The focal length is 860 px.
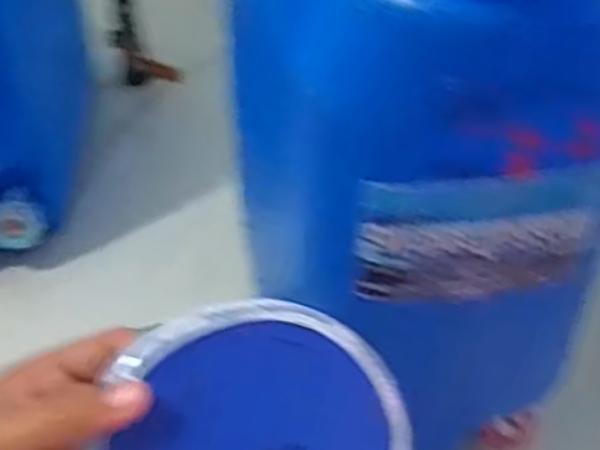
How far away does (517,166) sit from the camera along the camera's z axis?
343mm

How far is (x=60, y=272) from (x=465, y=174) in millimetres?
463

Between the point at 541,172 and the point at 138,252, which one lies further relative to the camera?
the point at 138,252

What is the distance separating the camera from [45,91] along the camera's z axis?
0.693 metres

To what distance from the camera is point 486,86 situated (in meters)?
0.324

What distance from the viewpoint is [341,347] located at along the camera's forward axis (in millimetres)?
332

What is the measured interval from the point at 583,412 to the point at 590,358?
0.163 feet

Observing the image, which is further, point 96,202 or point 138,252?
point 96,202

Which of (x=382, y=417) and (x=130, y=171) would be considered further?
(x=130, y=171)

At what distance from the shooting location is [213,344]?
0.319 metres

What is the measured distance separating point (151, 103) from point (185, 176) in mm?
80

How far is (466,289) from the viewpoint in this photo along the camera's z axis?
38.7 cm

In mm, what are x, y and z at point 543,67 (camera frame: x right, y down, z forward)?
(92, -60, 318)

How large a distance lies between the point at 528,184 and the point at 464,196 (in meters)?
0.028

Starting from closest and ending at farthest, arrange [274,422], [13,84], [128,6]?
1. [274,422]
2. [13,84]
3. [128,6]

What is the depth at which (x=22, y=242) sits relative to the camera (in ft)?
2.303

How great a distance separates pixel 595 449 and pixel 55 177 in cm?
47.5

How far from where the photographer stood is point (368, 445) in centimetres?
32.9

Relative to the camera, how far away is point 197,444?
316 millimetres

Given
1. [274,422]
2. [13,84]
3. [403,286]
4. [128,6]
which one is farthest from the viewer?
[128,6]

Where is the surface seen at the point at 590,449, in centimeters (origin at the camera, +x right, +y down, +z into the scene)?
(20.3, 15.7, 57.8)

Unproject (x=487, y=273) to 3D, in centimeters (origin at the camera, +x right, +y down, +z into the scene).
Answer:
(8.5, 2.2, 38.3)
